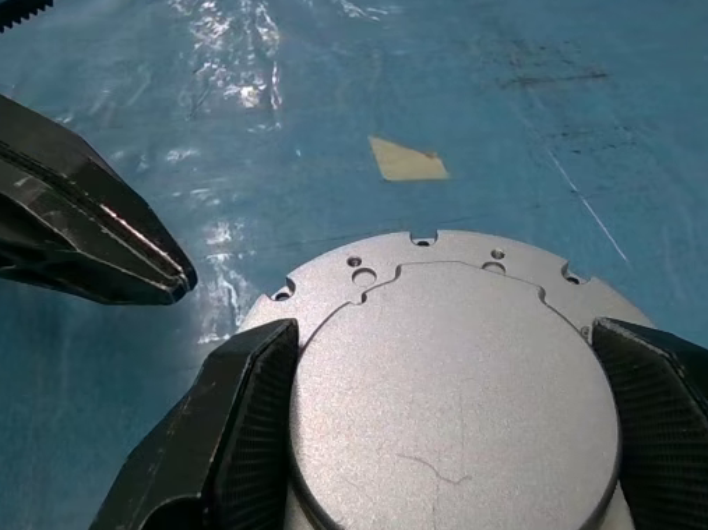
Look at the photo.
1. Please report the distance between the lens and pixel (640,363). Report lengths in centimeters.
8.2 centimeters
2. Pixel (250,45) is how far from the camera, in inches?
10.8 inches
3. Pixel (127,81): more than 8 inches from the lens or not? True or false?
true
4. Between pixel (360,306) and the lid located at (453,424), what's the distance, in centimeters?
2.9 centimeters
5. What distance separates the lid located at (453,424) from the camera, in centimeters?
8.3 centimeters
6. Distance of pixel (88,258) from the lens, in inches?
4.4 inches
